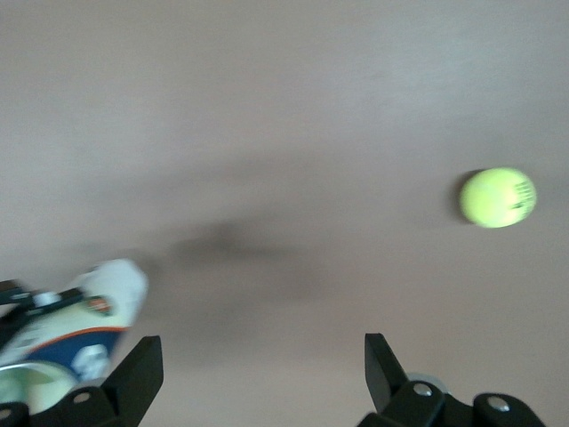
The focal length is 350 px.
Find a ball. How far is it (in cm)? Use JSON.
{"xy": [498, 197], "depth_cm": 37.6}
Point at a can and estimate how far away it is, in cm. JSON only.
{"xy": [79, 328], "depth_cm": 28.6}
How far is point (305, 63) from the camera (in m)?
0.41
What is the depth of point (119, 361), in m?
0.56
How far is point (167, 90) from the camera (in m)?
0.44
